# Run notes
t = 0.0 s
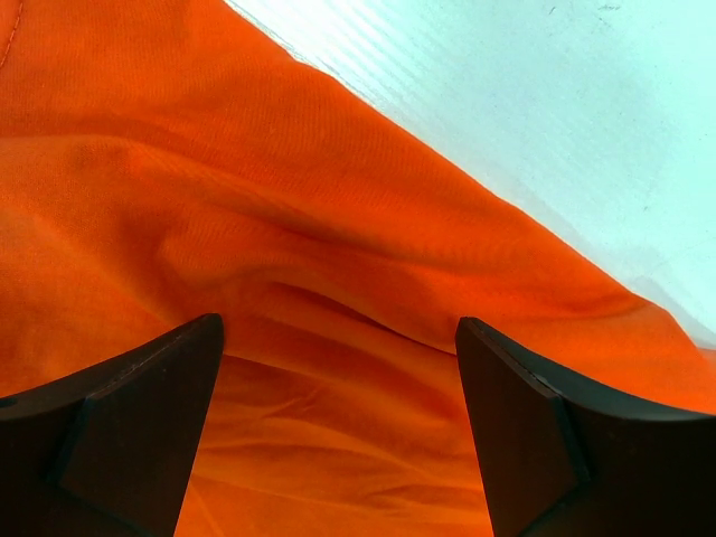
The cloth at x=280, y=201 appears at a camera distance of 148 millimetres.
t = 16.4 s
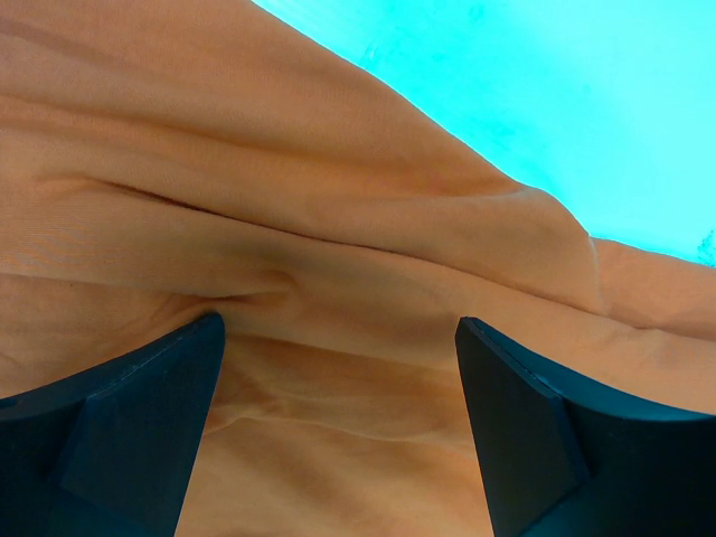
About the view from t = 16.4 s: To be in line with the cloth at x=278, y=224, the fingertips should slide 19 millimetres to the left.
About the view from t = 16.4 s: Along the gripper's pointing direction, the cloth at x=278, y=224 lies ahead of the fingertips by 20 millimetres.
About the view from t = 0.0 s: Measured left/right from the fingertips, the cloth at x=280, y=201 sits 19 millimetres to the left.
